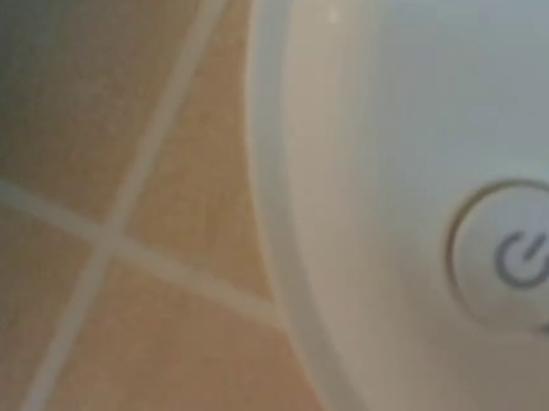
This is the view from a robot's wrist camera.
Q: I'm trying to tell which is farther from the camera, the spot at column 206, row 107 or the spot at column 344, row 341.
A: Of the spot at column 206, row 107 and the spot at column 344, row 341, the one sitting further away is the spot at column 206, row 107.
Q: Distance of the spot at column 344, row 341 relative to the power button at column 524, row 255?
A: The distance from the power button at column 524, row 255 to the spot at column 344, row 341 is 23 millimeters.
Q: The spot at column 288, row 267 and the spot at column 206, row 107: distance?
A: Taking depth into account, the spot at column 288, row 267 and the spot at column 206, row 107 are 33 millimeters apart.
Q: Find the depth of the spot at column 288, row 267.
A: Along the camera's viewing axis, the spot at column 288, row 267 is 128 millimeters out.
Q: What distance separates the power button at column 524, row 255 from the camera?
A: The power button at column 524, row 255 lies at roughly 117 millimeters from the camera.
